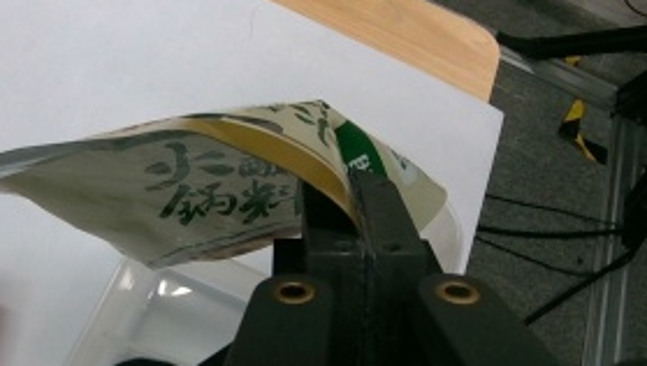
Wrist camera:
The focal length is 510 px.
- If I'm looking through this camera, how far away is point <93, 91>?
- 31.9 cm
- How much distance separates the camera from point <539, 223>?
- 110.6 cm
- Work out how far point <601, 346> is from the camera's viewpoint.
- 104.2 cm
